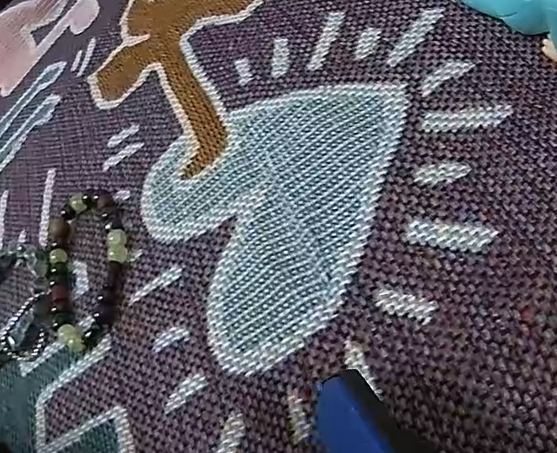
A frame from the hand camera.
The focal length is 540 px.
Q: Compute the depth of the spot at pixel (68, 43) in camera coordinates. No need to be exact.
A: 34 cm
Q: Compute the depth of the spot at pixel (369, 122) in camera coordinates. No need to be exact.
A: 18 cm
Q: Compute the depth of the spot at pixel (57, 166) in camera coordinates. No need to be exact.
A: 27 cm
